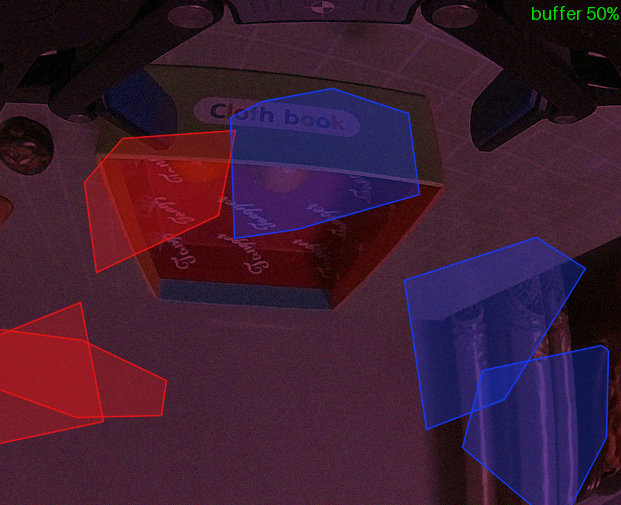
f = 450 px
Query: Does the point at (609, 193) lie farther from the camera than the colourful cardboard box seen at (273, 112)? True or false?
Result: true
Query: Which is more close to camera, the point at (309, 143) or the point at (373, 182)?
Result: the point at (309, 143)
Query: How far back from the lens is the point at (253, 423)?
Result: around 629mm
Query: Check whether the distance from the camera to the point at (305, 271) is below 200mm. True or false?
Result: false
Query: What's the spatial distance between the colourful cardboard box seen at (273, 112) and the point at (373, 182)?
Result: around 128mm
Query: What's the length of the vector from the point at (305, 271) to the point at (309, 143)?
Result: around 240mm
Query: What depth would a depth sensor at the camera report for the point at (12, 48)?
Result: around 61mm
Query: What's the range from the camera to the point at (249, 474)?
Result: around 599mm
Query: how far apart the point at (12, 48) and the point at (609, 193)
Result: around 405mm
